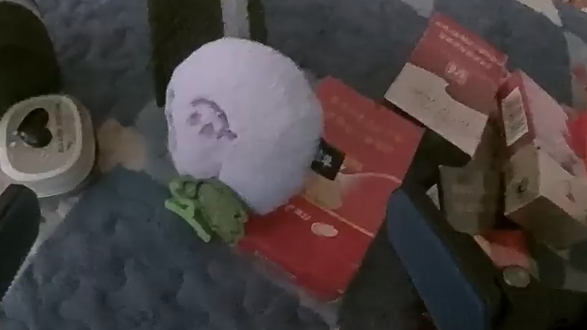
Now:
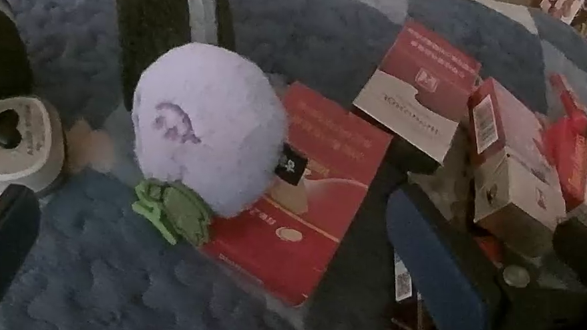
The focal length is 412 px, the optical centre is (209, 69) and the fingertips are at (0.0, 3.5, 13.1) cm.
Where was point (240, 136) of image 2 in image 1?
[276, 131]
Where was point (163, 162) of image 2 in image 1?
[198, 159]
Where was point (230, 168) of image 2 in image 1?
[265, 164]
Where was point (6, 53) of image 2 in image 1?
[34, 51]
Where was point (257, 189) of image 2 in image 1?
[293, 185]
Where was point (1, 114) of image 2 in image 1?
[30, 113]
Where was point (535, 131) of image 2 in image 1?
[562, 123]
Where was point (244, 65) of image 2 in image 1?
[279, 59]
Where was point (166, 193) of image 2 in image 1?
[201, 190]
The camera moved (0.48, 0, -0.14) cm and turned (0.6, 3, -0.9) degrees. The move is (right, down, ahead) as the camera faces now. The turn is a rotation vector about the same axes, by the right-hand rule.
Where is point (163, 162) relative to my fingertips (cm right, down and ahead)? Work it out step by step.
Same point in image 1: (198, 159)
Lens distortion: too large to triangulate
Depth by eye ≈ 15.7 cm
Right of the camera = (x - centre x) * depth / focal length = (163 - 209) * 15.7 / 412 = -1.8 cm
Down from the camera = (y - centre y) * depth / focal length = (162 - 69) * 15.7 / 412 = 3.5 cm
From the fingertips = (right, down, depth) - fingertips = (-1.8, 3.5, 15.7) - (0.0, 3.5, 13.1) = (-1.8, 0.0, 2.6) cm
Between the fingers? no
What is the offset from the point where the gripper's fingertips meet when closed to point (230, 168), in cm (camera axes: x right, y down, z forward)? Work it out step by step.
Same point in image 1: (265, 164)
Lens distortion: too large to triangulate
Depth by eye ≈ 14.6 cm
Right of the camera = (x - centre x) * depth / focal length = (230 - 209) * 14.6 / 412 = 0.7 cm
Down from the camera = (y - centre y) * depth / focal length = (168 - 69) * 14.6 / 412 = 3.5 cm
From the fingertips = (right, down, depth) - fingertips = (0.7, 3.5, 14.6) - (0.0, 3.5, 13.1) = (0.7, 0.0, 1.5) cm
Between the fingers? maybe
